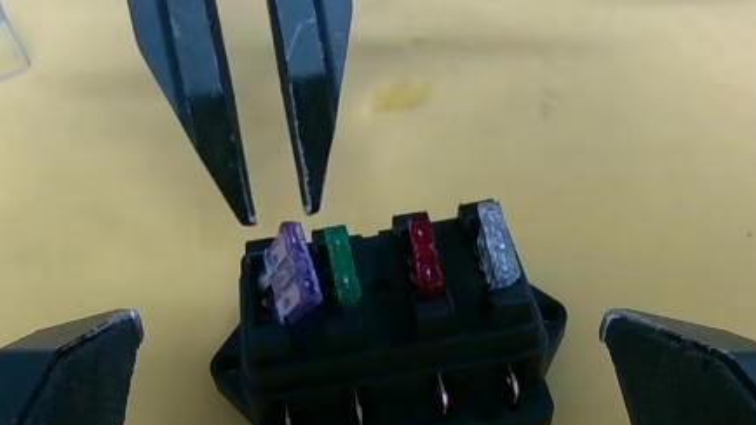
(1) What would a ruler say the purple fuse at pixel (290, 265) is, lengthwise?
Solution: 0.7 inches
